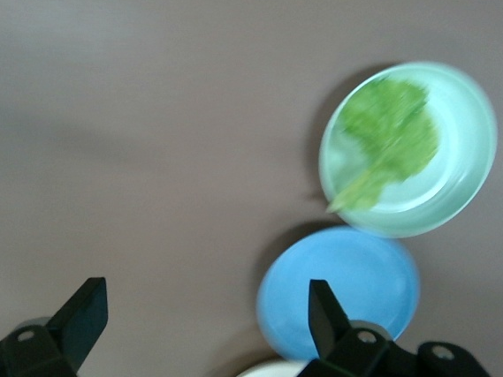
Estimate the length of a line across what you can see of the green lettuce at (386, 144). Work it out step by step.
Actual size ≈ 12.9 cm
Edges: (382, 190), (392, 80)
Size in the image = √((392 - 382)² + (190 - 80)²) = 110 px
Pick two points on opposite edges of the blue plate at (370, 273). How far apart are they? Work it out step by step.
Actual size ≈ 20.8 cm
Edges: (257, 309), (416, 270)
Size in the image = √((416 - 257)² + (309 - 270)²) = 164 px
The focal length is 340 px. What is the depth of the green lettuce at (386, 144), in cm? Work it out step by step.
Depth = focal length · actual size / size in the image = 340 · 12.9 / 110 = 39.9 cm
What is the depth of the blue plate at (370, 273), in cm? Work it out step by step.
Depth = focal length · actual size / size in the image = 340 · 20.8 / 164 = 43.1 cm
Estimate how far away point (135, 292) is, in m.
0.45
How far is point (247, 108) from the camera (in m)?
0.40
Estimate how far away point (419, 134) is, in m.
0.39
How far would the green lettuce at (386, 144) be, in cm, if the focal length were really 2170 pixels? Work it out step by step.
Depth = focal length · actual size / size in the image = 2170 · 12.9 / 110 = 254.5 cm
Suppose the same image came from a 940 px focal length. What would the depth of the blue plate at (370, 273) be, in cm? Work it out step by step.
Depth = focal length · actual size / size in the image = 940 · 20.8 / 164 = 119.2 cm
